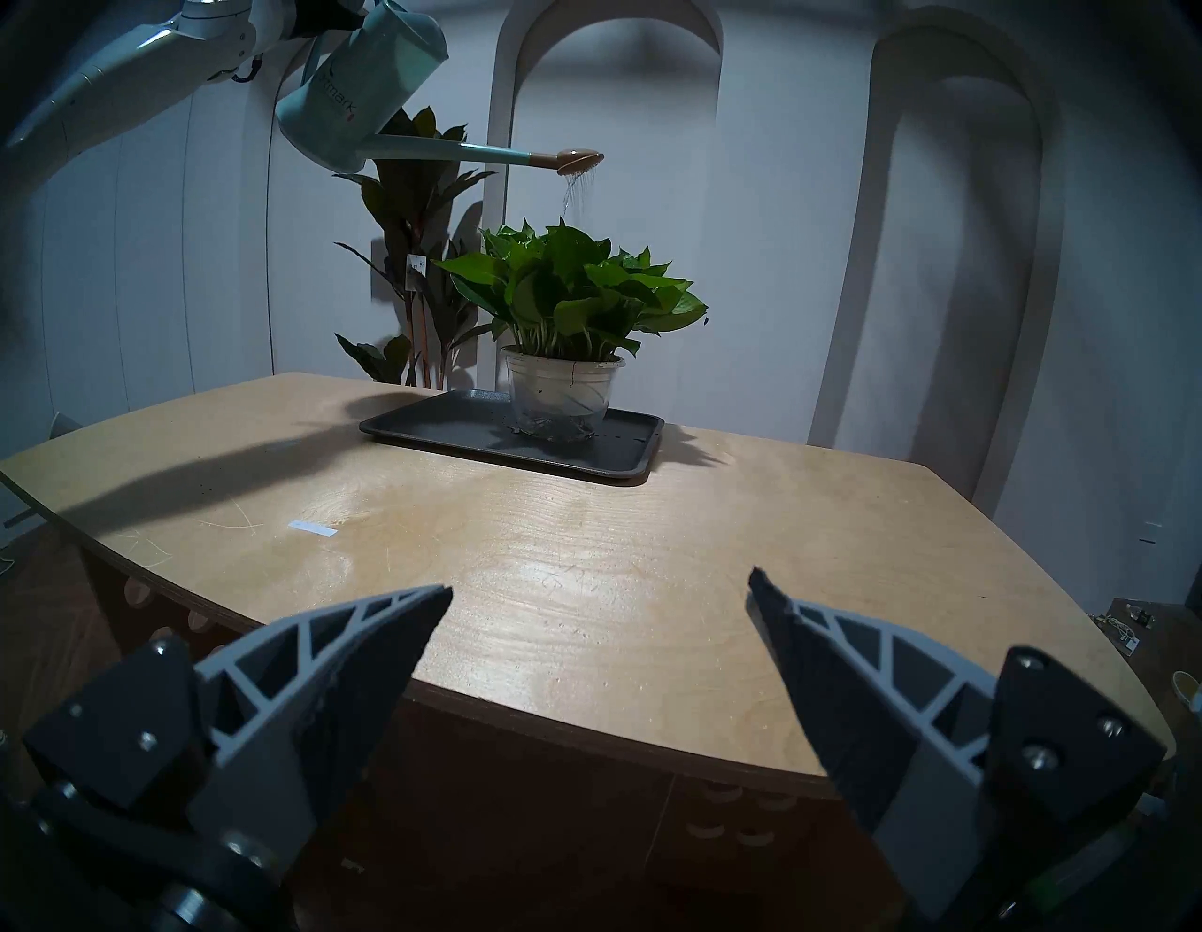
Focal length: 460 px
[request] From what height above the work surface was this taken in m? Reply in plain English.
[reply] The camera is 0.198 m above the work surface.
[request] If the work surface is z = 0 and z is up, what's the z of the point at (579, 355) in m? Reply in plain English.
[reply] The point at (579, 355) is 0.124 m above the work surface.
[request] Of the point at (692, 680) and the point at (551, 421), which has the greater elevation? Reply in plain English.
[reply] Of the point at (692, 680) and the point at (551, 421), the point at (551, 421) is higher.
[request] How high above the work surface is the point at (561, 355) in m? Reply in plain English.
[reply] The point at (561, 355) is 0.122 m above the work surface.
